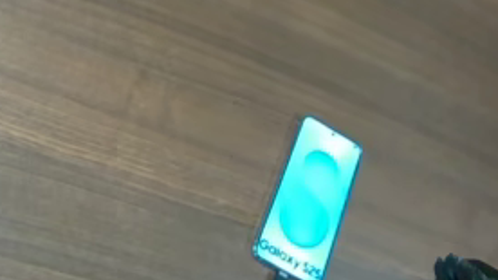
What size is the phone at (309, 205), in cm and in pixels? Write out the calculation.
True size ≈ 14.3 cm
Edges: (285, 271), (338, 132)
Size in pixels = √((338 - 285)² + (271 - 132)²) = 149 px
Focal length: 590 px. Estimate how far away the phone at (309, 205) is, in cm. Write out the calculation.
Depth = focal length · true size / size in pixels = 590 · 14.3 / 149 = 56.6 cm
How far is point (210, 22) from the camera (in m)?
0.569
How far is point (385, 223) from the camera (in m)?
0.564
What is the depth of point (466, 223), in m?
0.597
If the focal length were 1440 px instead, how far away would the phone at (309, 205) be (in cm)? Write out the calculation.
Depth = focal length · true size / size in pixels = 1440 · 14.3 / 149 = 138.2 cm
